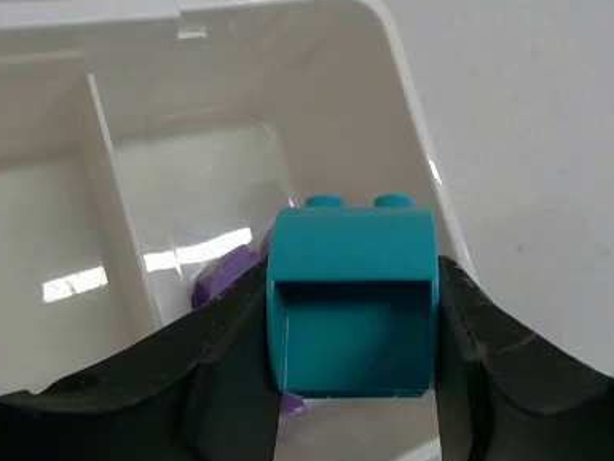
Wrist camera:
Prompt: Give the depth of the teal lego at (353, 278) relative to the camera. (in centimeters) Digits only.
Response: 11.5

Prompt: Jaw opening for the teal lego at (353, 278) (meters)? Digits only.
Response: 0.032

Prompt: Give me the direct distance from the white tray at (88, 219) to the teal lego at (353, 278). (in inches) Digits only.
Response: 6.1

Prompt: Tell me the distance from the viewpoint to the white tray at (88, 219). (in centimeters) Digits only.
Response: 22.8

